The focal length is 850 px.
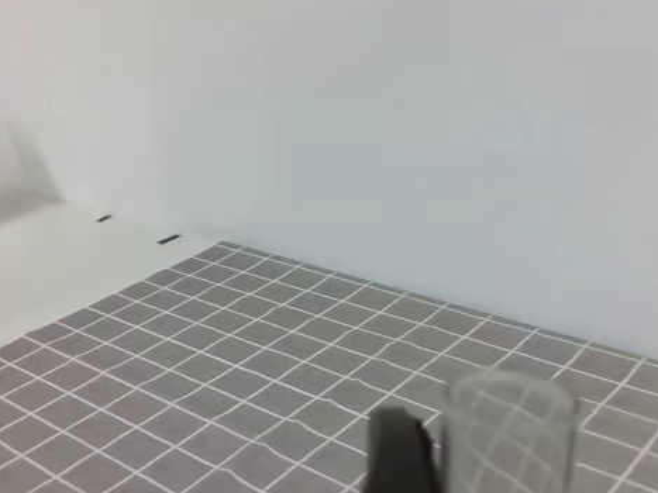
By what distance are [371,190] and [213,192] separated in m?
0.231

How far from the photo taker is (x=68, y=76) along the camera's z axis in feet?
3.592

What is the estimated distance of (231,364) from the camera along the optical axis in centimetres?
75.2

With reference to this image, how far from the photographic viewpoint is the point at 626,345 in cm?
74.3

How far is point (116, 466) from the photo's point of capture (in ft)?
2.025

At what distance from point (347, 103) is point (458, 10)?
0.149 m

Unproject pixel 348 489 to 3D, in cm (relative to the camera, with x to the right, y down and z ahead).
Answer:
(1.4, 16.7, 58.3)

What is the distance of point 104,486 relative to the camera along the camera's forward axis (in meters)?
0.597

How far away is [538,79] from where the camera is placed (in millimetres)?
707

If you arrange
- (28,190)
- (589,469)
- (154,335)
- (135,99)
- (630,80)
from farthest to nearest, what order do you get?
(28,190) > (135,99) > (154,335) > (630,80) > (589,469)

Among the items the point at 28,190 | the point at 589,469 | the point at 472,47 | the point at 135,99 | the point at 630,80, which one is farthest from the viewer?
the point at 28,190

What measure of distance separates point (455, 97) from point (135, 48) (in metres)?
0.421

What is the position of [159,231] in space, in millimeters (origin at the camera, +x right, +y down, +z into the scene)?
(-213, -19, 1070)

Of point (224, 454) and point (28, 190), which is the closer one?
point (224, 454)

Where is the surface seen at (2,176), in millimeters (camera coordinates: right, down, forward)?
(-498, -106, 1291)

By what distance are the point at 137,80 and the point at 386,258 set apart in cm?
38.0

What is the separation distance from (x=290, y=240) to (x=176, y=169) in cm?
18.2

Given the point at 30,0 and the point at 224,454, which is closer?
the point at 224,454

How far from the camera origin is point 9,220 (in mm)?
1149

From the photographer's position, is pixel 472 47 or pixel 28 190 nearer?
pixel 472 47

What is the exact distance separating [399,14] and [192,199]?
1.240 feet

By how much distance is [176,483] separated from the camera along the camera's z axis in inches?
23.54

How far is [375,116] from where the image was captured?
81.9 centimetres
